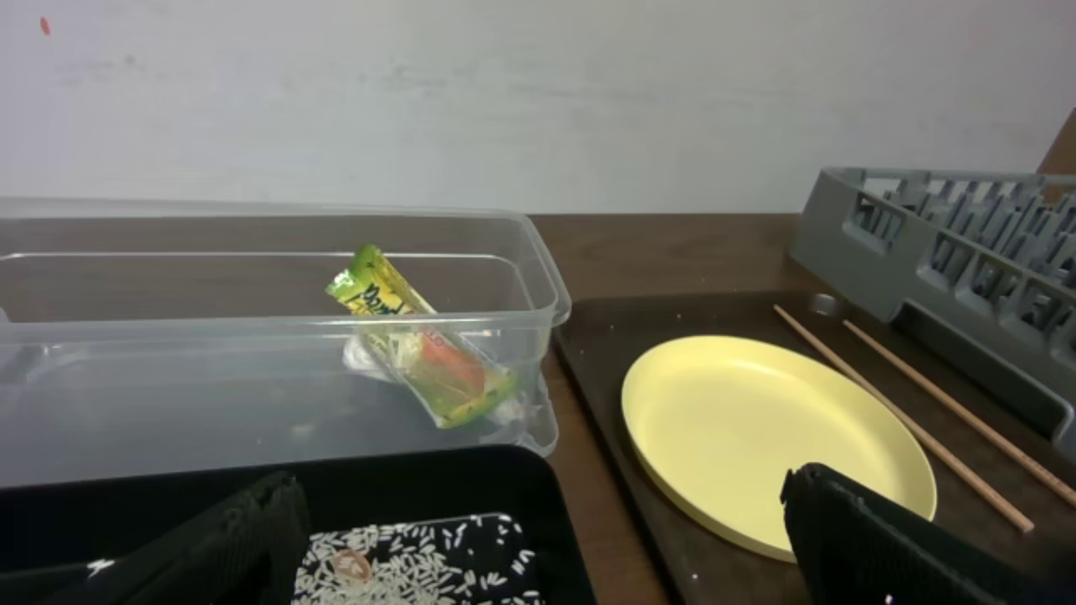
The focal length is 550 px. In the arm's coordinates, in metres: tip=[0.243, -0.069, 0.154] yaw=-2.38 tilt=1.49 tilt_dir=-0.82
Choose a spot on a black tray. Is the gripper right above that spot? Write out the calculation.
Black tray: at (76, 523)
Spot straight below the gripper: below the picture
Gap right in the picture ≈ -0.177 m
Gap up in the picture ≈ 0.083 m
Picture right, in the arm's axes = (cos(yaw), sin(yaw)) = (cos(-2.38), sin(-2.38)) = (-0.724, -0.690)
Picture up, in the arm's axes = (-sin(yaw), cos(yaw)) = (0.690, -0.724)
Move = gap right × picture right + gap up × picture up = -0.177 × (-0.724, -0.690) + 0.083 × (0.690, -0.724) = (0.185, 0.062) m
New position = tip + move = (0.243, -0.069) + (0.185, 0.062) = (0.428, -0.007) m
Length of the move = √(0.185² + 0.062²) = 0.195 m
Lined up (within 0.02 m)? 0.195 ≥ 0.02, so no
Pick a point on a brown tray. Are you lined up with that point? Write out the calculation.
Brown tray: at (715, 573)
Spot straight below the gripper: below the picture
Gap right in the picture ≈ 0.109 m
Gap up in the picture ≈ 0.097 m
Picture right, in the arm's axes = (cos(yaw), sin(yaw)) = (cos(-2.38), sin(-2.38)) = (-0.724, -0.690)
Picture up, in the arm's axes = (-sin(yaw), cos(yaw)) = (0.690, -0.724)
Move = gap right × picture right + gap up × picture up = 0.109 × (-0.724, -0.690) + 0.097 × (0.690, -0.724) = (-0.012, -0.145) m
New position = tip + move = (0.243, -0.069) + (-0.012, -0.145) = (0.231, -0.214) m
Length of the move = √((-0.012)² + (-0.145)²) = 0.145 m
Lined up (within 0.02 m)? 0.145 ≥ 0.02, so no
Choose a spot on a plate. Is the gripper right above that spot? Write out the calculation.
Plate: at (742, 412)
Spot straight below the gripper: below the picture
Gap right in the picture ≈ 0.158 m
Gap up in the picture ≈ 0.215 m
Picture right, in the arm's axes = (cos(yaw), sin(yaw)) = (cos(-2.38), sin(-2.38)) = (-0.724, -0.690)
Picture up, in the arm's axes = (-sin(yaw), cos(yaw)) = (0.690, -0.724)
Move = gap right × picture right + gap up × picture up = 0.158 × (-0.724, -0.690) + 0.215 × (0.690, -0.724) = (0.034, -0.265) m
New position = tip + move = (0.243, -0.069) + (0.034, -0.265) = (0.277, -0.334) m
Length of the move = √(0.034² + (-0.265)²) = 0.267 m
Lined up (within 0.02 m)? 0.267 ≥ 0.02, so no
